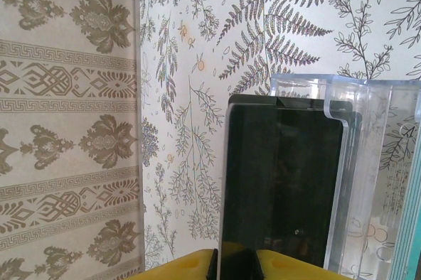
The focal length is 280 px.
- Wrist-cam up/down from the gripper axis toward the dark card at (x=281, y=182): up
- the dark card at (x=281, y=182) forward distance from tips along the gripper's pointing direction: 1.0 in
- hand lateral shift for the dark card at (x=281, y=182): right: 0.7 in
